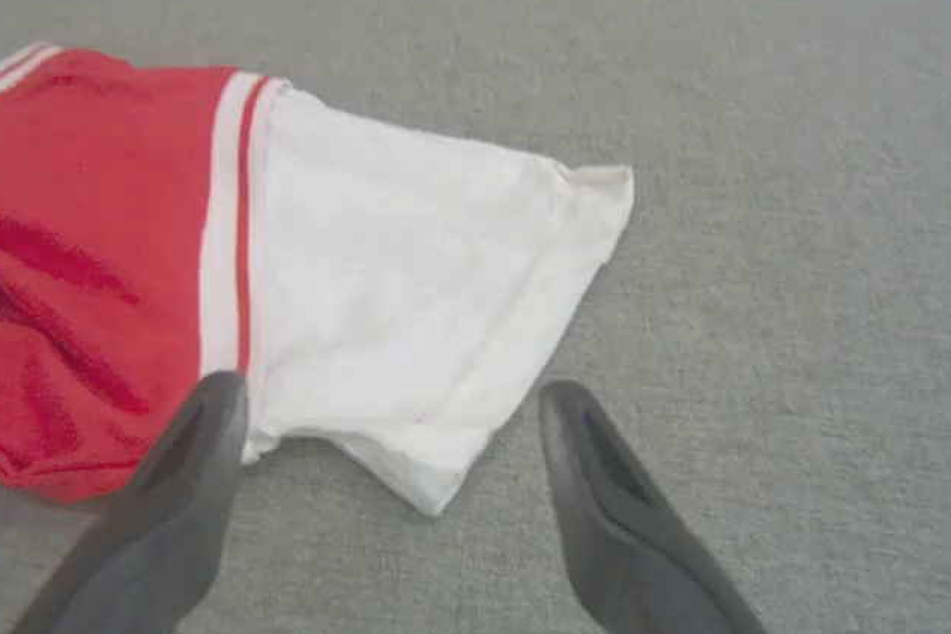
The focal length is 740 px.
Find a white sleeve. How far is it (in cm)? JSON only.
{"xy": [434, 241], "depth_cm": 21.1}
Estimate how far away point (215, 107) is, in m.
0.235
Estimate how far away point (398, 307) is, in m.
0.199
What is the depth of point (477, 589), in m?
0.161
